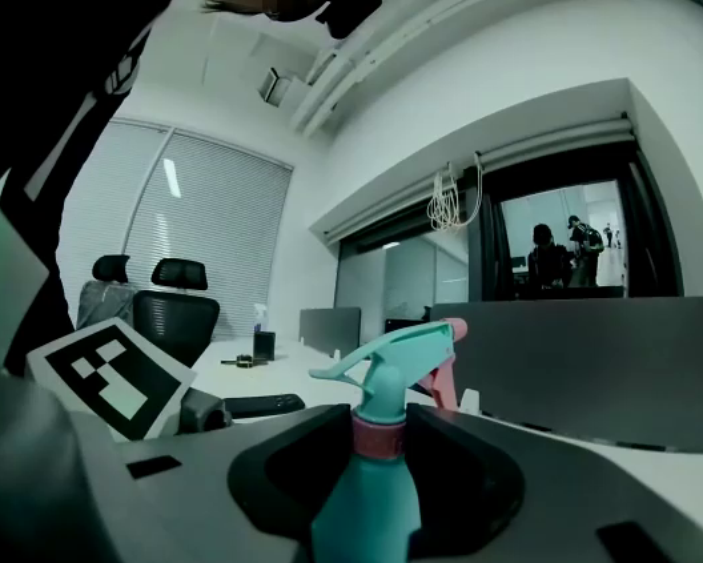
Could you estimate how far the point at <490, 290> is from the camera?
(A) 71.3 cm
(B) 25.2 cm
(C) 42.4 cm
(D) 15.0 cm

A

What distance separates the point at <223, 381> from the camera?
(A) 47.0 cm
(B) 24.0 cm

A

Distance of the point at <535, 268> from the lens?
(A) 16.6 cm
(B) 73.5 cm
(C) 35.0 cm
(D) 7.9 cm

B

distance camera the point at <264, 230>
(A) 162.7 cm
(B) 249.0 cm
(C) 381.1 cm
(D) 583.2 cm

A

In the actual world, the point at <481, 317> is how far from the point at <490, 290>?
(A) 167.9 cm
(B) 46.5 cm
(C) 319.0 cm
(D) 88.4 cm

B

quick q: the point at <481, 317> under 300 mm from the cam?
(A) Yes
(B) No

B

